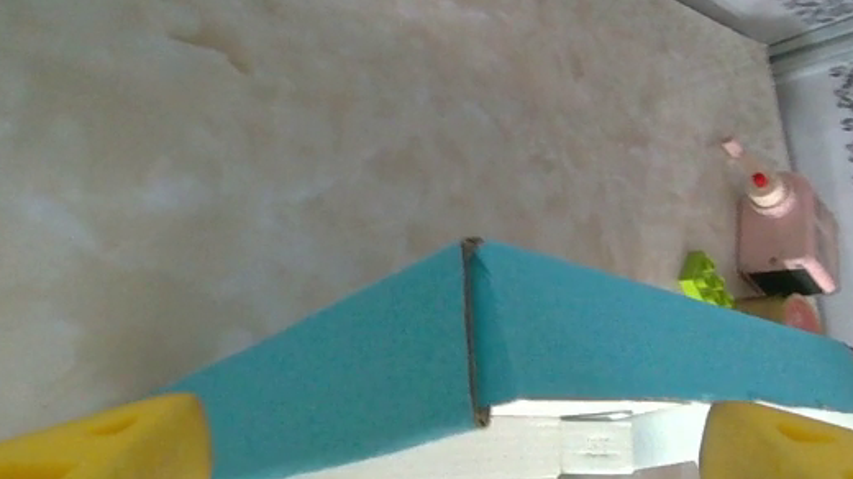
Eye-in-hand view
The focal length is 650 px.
What side-to-side motion aligns the claw with the paper box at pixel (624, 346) in mm? Roughly is fine. Answer: right by 32 millimetres
What's the z-distance of the paper box from the camera in mm? Roughly is fine. Answer: around 121 millimetres
